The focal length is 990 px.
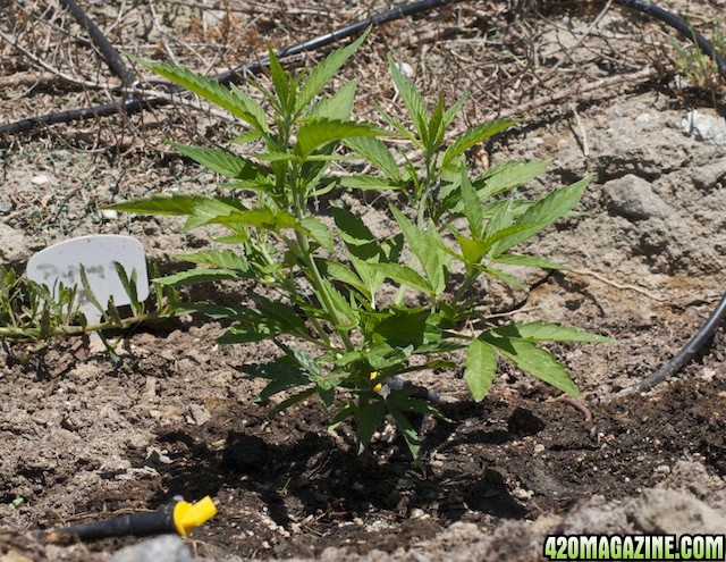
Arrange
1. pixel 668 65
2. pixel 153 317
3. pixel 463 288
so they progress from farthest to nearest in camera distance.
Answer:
pixel 668 65
pixel 153 317
pixel 463 288

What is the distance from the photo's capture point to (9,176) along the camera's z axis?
3826mm

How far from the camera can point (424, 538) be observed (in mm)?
2408

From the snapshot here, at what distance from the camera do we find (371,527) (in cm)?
262

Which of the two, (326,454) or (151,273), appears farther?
(151,273)

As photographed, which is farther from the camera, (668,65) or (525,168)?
(668,65)

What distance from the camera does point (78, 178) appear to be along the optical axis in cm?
385

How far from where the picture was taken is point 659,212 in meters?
3.66

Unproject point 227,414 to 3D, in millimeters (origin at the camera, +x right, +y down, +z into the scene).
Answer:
(-433, 428, 3150)

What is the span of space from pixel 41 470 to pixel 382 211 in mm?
1531

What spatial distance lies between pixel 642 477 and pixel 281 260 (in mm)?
1510

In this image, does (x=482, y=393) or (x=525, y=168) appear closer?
(x=482, y=393)

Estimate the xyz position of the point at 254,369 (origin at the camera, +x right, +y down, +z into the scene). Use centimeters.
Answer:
(-29, 24, 262)

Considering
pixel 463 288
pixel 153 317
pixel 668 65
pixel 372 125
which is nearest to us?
pixel 372 125

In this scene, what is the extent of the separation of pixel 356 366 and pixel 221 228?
114cm

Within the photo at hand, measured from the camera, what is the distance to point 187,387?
10.9 ft

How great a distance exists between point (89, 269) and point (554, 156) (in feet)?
5.95

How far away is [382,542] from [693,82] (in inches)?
98.1

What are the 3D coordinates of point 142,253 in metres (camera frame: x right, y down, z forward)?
(-0.78, -0.10, 3.49)

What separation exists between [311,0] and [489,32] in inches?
35.2

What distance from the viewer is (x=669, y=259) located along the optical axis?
3654 mm

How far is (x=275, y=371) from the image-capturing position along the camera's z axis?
2.62 metres

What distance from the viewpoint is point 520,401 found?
3.21 metres
